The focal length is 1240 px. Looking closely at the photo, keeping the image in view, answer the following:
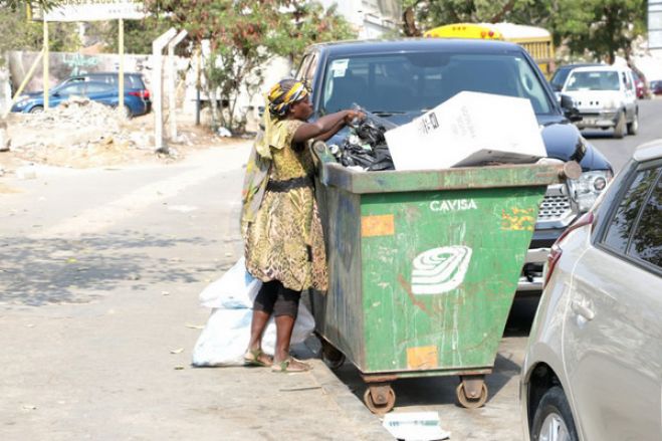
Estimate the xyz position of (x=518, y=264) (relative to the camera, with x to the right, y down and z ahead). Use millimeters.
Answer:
(969, 228, 6418)

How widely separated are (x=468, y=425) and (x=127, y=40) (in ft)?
181

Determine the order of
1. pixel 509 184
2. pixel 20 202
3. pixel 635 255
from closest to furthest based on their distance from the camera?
pixel 635 255 < pixel 509 184 < pixel 20 202

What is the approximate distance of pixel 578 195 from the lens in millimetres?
8266

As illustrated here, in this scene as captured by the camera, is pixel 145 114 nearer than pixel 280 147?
No

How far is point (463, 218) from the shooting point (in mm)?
6332

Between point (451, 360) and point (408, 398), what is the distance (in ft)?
2.26

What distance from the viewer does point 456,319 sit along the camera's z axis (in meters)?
6.36

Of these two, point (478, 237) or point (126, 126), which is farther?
point (126, 126)

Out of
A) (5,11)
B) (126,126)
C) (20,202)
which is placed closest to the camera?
(20,202)

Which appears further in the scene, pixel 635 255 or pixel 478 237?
pixel 478 237

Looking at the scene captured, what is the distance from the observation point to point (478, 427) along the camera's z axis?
20.8 feet

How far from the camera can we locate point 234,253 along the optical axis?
41.0ft

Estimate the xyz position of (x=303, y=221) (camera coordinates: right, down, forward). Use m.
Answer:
(-0.15, 0.01, 6.95)

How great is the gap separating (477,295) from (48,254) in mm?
6709

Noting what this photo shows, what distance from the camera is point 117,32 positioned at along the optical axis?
58.0m

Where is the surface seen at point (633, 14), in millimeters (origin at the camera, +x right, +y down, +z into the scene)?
(17746, -12086, 73000)

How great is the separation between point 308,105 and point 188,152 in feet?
68.4

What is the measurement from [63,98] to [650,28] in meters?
26.0

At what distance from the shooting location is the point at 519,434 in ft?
20.3

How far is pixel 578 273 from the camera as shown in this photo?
4.47 m

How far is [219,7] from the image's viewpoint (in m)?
30.8

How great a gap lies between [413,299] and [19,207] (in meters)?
11.1
